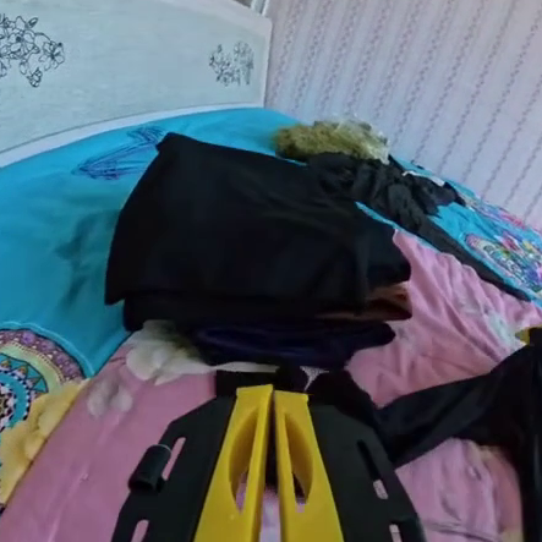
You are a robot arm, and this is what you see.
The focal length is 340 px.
Prompt: Camera distance of the pink flowered quilt near x=55, y=510, in cm? Format: JSON
Response: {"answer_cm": 18.6}

Prompt: Say whether pixel x=294, y=187 is located less than 70 centimeters from the camera that shot this. Format: JSON
Response: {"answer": true}

Prompt: Between pixel x=191, y=367 and the pink flowered quilt near x=55, y=510, what's the distance, in cm? Format: JSON
Response: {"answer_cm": 18.6}

Prompt: Which is nearest the camera out of pixel x=191, y=367 and pixel x=75, y=448? Format: JSON
Response: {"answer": "pixel x=75, y=448"}

